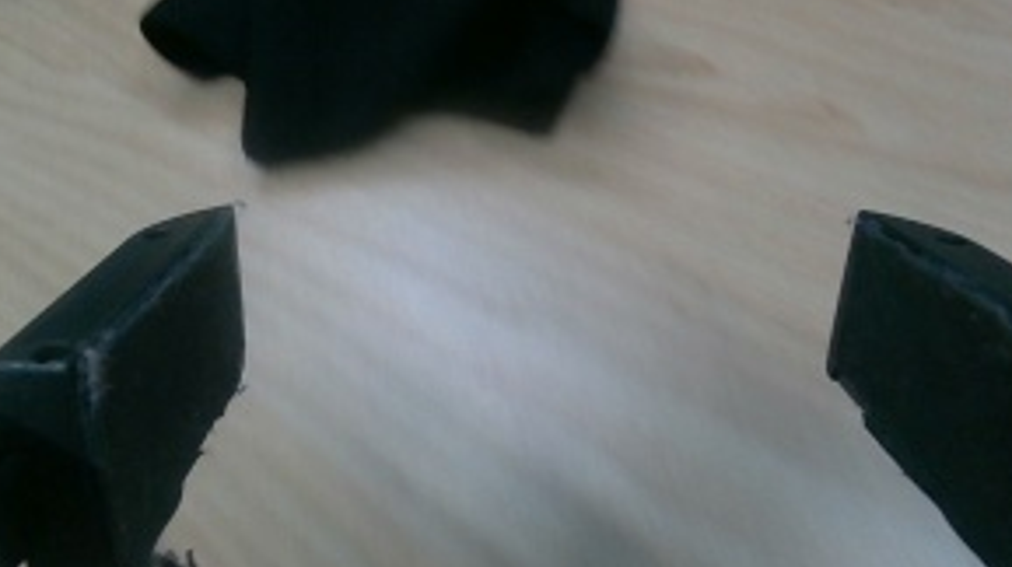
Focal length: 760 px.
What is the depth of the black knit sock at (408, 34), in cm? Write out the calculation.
Actual size ≈ 12.9 cm
Edges: (174, 62), (616, 11)
Size in pixels = sqrt((616 - 174)^2 + (62 - 11)^2) = 445 px
Distance = focal length * actual size / size in pixels = 760 * 12.9 / 445 = 22.0 cm
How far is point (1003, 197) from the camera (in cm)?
17.6
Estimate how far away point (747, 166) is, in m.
0.19
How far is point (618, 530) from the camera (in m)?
0.14
